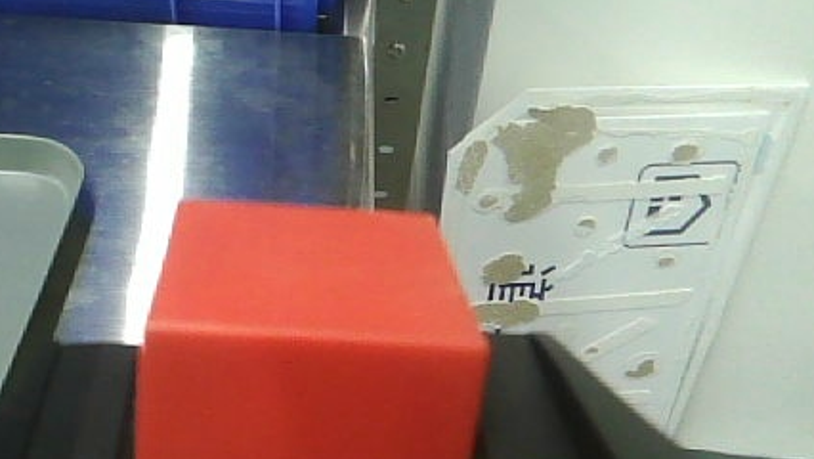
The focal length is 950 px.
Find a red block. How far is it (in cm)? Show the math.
Position in the image: (316, 358)
Endpoints: (139, 401), (476, 422)
Size in the image = sqrt((476 - 139)**2 + (422 - 401)**2) = 338 px
Real size ~ 3.3 cm
Depth = focal length * real size / size in the image = 950 * 3.3 / 338 = 9.3 cm
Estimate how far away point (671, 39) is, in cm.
81.1
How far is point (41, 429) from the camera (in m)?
0.09
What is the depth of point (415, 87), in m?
0.78
